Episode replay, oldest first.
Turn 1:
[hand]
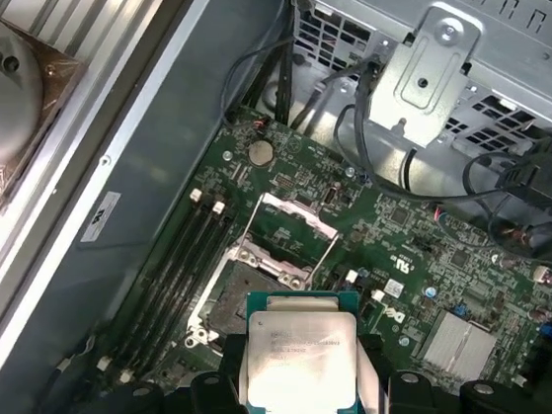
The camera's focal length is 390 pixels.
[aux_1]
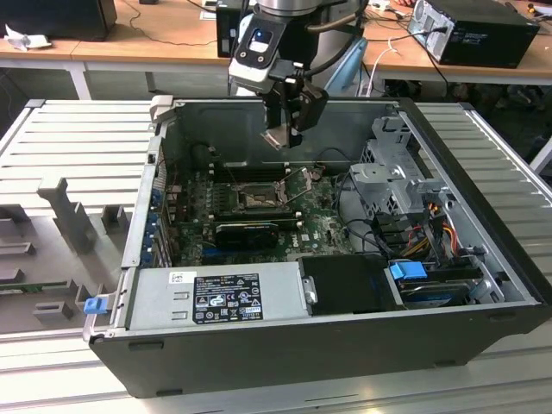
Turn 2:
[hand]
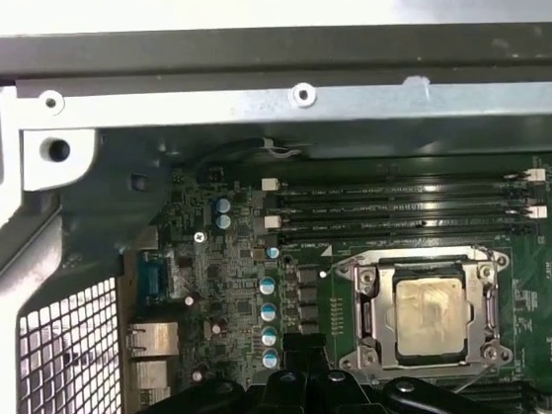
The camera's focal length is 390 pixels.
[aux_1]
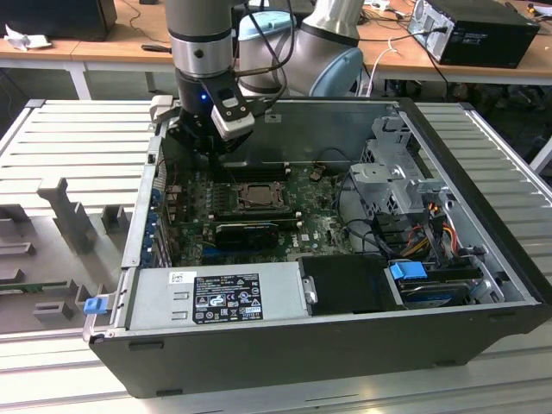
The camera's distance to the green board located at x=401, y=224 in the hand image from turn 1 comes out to 315 mm.
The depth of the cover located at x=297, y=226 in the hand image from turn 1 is 317 mm.
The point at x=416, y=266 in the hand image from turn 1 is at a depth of 313 mm.
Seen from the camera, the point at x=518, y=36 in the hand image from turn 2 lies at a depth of 76 mm.
